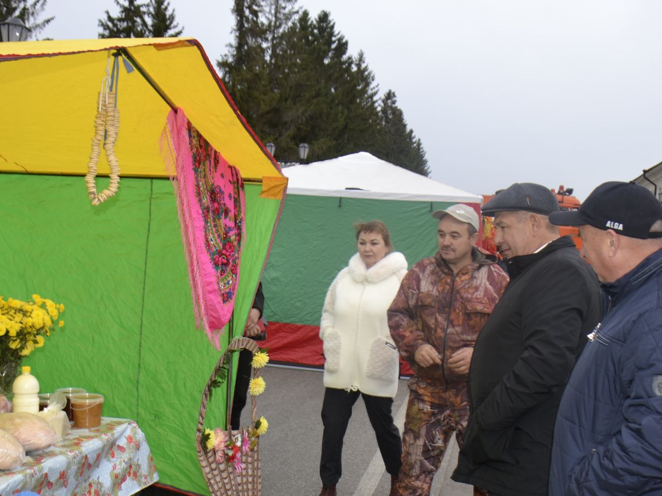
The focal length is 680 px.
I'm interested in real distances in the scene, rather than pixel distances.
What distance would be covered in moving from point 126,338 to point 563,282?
279 cm

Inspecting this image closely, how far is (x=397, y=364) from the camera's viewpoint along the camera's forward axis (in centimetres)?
422

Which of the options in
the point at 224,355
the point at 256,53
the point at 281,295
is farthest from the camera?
the point at 256,53

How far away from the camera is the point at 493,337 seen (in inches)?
108

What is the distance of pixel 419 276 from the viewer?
12.2 ft

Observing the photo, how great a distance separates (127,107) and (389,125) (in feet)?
217

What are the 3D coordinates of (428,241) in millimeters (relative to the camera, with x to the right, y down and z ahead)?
(1241, -82, 8808)

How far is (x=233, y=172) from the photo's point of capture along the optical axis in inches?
160

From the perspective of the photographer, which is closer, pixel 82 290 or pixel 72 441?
pixel 72 441

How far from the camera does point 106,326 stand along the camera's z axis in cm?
431

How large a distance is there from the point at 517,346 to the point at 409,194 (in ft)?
19.9

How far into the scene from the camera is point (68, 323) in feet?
14.4

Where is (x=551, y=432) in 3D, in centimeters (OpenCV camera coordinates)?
(84, 71, 263)

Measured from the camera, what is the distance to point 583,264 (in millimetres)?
2685

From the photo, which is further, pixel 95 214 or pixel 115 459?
pixel 95 214

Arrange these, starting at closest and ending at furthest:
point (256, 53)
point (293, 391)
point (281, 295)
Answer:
point (293, 391)
point (281, 295)
point (256, 53)

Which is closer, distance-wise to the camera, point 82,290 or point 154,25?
point 82,290

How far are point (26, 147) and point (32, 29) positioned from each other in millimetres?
35364

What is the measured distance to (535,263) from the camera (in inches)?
107

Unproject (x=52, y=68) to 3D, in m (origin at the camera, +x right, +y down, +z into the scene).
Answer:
(-1.13, -0.73, 2.71)

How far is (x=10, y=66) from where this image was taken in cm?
267

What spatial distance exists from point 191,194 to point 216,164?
19.0 inches

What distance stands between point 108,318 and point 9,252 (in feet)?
2.83
